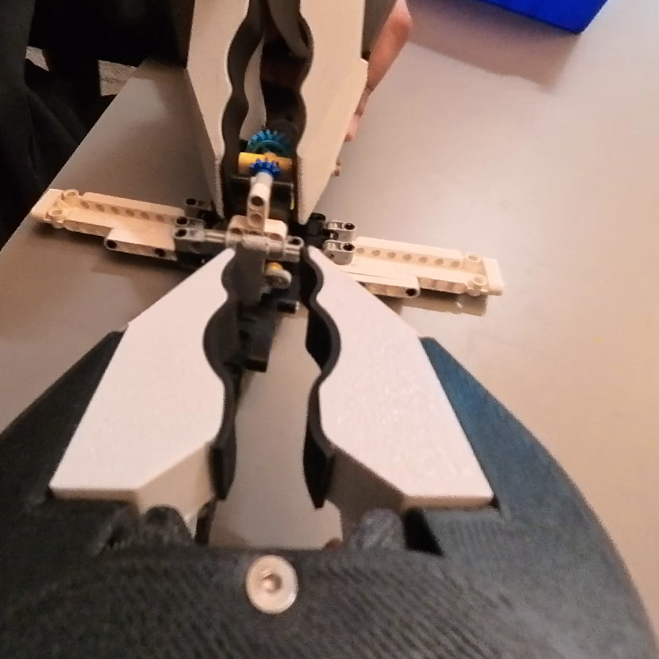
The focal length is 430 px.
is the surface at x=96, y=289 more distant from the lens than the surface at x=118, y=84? Nope.
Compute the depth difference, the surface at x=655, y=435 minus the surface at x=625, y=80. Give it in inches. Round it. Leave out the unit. -4
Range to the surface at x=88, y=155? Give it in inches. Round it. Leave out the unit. 9
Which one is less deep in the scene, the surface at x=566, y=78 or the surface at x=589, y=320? surface at x=589, y=320
